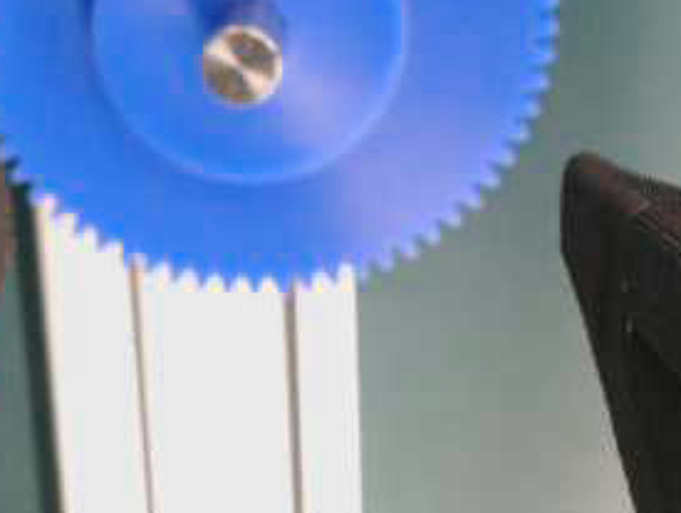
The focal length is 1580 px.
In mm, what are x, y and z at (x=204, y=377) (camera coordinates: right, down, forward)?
(-28, 25, 324)

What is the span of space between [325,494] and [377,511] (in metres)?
0.035

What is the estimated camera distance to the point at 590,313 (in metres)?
0.153

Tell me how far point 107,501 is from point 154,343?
0.039 m

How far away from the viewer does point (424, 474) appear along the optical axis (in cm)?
36.1

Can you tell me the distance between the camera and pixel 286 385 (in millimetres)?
323

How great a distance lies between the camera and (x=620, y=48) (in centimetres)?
32.0

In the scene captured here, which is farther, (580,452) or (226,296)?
(580,452)

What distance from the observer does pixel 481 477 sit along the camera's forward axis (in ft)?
1.185

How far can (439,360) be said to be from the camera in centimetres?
34.9

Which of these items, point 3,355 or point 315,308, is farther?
point 3,355

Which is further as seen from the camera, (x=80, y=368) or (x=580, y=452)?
(x=580, y=452)

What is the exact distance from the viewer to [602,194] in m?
0.144

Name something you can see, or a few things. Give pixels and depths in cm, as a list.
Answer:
- aluminium rail (209, 459): 33.2 cm

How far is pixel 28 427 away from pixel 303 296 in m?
0.083

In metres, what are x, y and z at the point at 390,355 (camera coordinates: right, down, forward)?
(0.011, 0.022, 0.348)

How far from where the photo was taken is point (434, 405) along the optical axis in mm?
354

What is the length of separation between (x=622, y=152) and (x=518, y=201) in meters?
0.024
